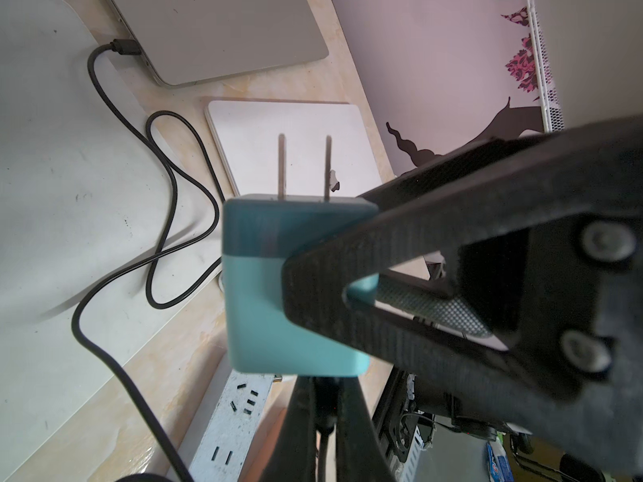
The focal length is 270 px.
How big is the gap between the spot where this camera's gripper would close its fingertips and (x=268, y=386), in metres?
0.164

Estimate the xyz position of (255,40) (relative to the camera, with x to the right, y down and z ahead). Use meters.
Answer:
(-0.077, -0.219, 0.309)

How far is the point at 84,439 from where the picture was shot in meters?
0.167

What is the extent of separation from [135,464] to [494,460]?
0.864m

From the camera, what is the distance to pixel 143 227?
0.195m

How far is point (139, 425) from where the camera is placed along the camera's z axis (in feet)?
0.616

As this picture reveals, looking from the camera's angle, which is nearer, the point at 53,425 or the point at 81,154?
the point at 53,425

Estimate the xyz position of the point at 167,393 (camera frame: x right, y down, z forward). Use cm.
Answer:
(-11.4, 10.5, 20.3)

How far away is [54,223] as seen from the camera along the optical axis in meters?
0.160

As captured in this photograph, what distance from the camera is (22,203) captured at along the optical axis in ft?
0.496

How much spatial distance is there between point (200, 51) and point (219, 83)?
3.0cm

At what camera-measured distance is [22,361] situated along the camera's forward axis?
0.472 ft

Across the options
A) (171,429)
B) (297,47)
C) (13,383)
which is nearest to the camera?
(13,383)

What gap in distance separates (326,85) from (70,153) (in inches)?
14.15

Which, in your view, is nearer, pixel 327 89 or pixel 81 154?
pixel 81 154

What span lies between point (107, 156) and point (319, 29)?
380mm

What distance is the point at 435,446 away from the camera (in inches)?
20.21

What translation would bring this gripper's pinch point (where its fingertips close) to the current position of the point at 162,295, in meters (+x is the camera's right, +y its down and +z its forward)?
(-0.116, -0.011, 0.101)

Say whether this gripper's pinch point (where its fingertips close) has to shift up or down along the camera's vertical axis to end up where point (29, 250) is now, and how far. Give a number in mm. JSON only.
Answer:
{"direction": "up", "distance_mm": 43}

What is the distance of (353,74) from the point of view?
0.506 meters

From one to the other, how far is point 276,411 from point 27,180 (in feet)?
0.840

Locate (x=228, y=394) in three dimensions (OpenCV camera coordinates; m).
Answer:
(-0.072, 0.110, 0.211)

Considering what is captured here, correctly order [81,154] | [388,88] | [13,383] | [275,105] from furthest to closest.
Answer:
[388,88], [275,105], [81,154], [13,383]

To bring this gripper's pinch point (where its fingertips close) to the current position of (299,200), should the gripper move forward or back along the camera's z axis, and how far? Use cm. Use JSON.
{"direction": "back", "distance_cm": 2.5}

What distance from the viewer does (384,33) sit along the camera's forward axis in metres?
0.556

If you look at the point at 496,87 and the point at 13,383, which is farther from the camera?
the point at 496,87

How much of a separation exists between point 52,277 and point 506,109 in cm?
67.7
